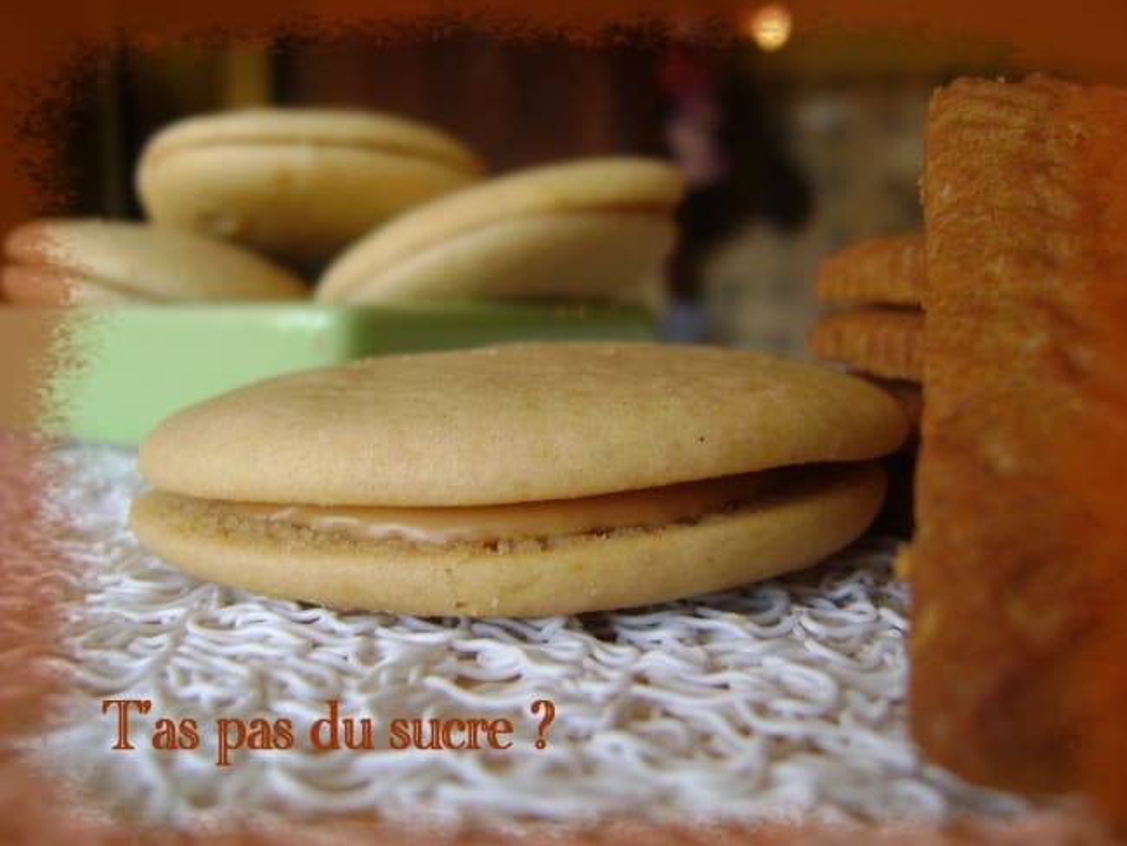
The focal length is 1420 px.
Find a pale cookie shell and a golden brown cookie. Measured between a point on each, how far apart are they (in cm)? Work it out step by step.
Pale cookie shell: pixel (519, 427), depth ≈ 11.6 cm
Golden brown cookie: pixel (517, 479), depth ≈ 11.4 cm
Offset across the image ≈ 0.4 cm
Depth offset = 11.6 − 11.4 = 0.2 cm
Distance = √(offset across the image² + depth offset²) = √(0.4² + 0.2²) = 0.4 cm
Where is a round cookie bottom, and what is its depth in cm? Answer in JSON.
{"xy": [521, 566], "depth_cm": 11.4}
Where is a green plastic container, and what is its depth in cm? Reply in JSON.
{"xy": [269, 344], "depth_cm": 17.8}
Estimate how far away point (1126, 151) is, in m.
0.119
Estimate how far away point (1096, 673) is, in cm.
9.1
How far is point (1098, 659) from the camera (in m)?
0.092
